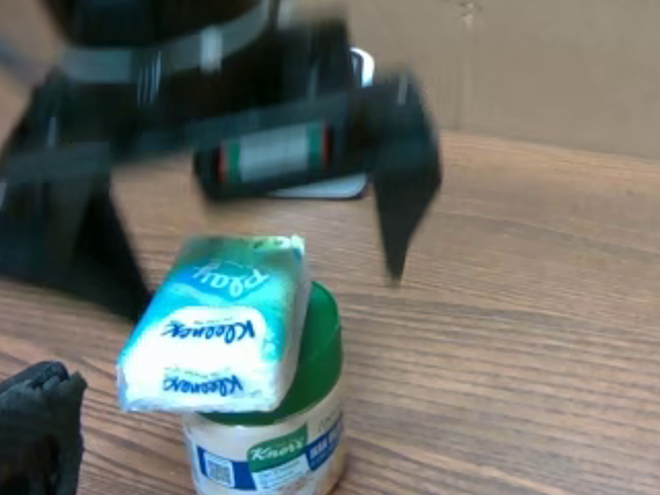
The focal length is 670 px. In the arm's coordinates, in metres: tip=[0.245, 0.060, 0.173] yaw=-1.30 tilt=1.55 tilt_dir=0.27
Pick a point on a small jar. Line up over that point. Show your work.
Small jar: pixel (266, 454)
Where the gripper would land: below the image
Gap right in the image ≈ -0.058 m
Gap up in the image ≈ 0.105 m
Image right, in the arm's axes = (cos(yaw), sin(yaw)) = (cos(-1.30), sin(-1.30)) = (0.267, -0.964)
Image up, in the arm's axes = (-sin(yaw), cos(yaw)) = (0.964, 0.267)
Move = gap right * image right + gap up * image up = -0.058 * (0.267, -0.964) + 0.105 * (0.964, 0.267) = (0.086, 0.084) m
Target = tip + move = (0.245, 0.060) + (0.086, 0.084) = (0.331, 0.144) m
Distance to move = sqrt(0.086^2 + 0.084^2) = 0.120 m
Lined up before moving (within 0.02 m)? 0.120 >= 0.02, so no
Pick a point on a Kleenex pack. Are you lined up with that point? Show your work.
Kleenex pack: pixel (206, 362)
Where the gripper would land: below the image
Gap right in the image ≈ -0.069 m
Gap up in the image ≈ 0.090 m
Image right, in the arm's axes = (cos(yaw), sin(yaw)) = (cos(-1.30), sin(-1.30)) = (0.267, -0.964)
Image up, in the arm's axes = (-sin(yaw), cos(yaw)) = (0.964, 0.267)
Move = gap right * image right + gap up * image up = -0.069 * (0.267, -0.964) + 0.090 * (0.964, 0.267) = (0.068, 0.091) m
Target = tip + move = (0.245, 0.060) + (0.068, 0.091) = (0.313, 0.151) m
Distance to move = sqrt(0.068^2 + 0.091^2) = 0.114 m
Lined up (within 0.02 m)? 0.114 >= 0.02, so no
